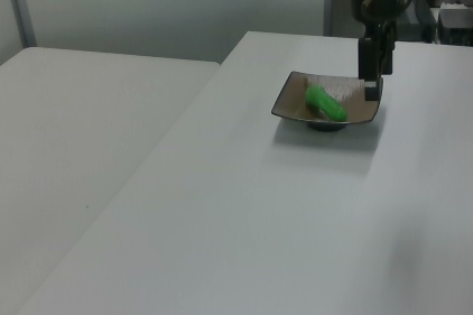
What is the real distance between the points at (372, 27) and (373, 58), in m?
0.05
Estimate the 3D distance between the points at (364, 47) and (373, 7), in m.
0.06
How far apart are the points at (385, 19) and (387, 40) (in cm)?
3.7
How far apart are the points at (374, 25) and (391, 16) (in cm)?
2.6
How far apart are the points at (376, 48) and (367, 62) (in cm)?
2.3
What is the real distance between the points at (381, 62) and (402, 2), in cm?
8.6
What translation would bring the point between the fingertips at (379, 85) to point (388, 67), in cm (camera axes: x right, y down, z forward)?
2.0, -3.3, 2.3
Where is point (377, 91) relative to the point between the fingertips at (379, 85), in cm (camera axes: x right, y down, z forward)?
-1.5, 1.7, -4.7
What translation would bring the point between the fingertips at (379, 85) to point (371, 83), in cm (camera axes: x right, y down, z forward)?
-2.4, 0.7, -5.1
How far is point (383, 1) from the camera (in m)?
0.96
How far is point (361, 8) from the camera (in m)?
0.97
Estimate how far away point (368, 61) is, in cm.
97.7
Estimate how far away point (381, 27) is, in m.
0.99
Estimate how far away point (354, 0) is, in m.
0.98
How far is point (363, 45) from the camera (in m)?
0.97
